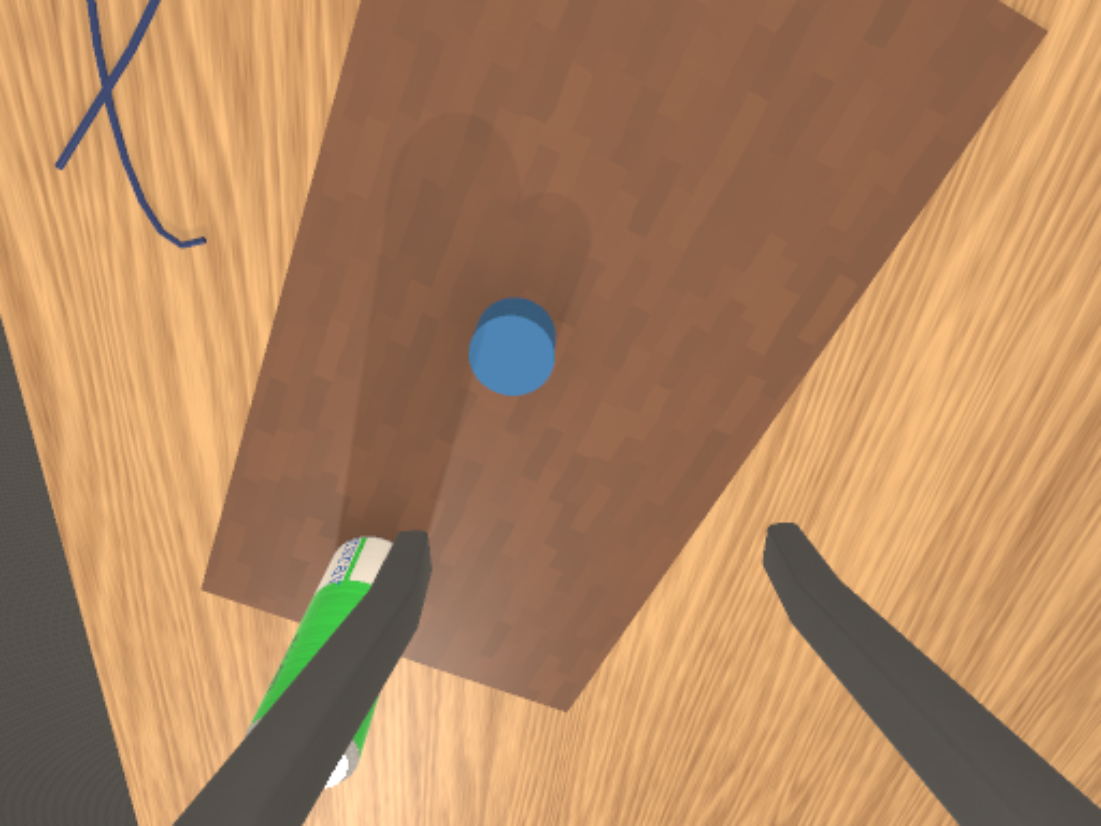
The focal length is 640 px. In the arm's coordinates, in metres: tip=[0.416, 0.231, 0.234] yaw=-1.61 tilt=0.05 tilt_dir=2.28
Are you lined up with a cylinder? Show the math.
Cylinder: at (512, 347)
Where the gripper would land: (581, 290)
Error right in the image ≈ -0.034 m
Error up in the image ≈ -0.019 m
Image right, in the arm's axes = (cos(yaw), sin(yaw)) = (cos(-1.61), sin(-1.61)) = (-0.039, -0.999)
Image up, in the arm's axes = (-sin(yaw), cos(yaw)) = (0.999, -0.039)
Move = error right × image right + error up × image up = -0.034 × (-0.039, -0.999) + (-0.019) × (0.999, -0.039) = (-0.018, 0.035) m
Target = tip + move = (0.416, 0.231) + (-0.018, 0.035) = (0.398, 0.266) m
Distance to move = √((-0.018)² + 0.035²) = 0.039 m
Lined up (within 0.02 m)? 0.039 ≥ 0.02, so no
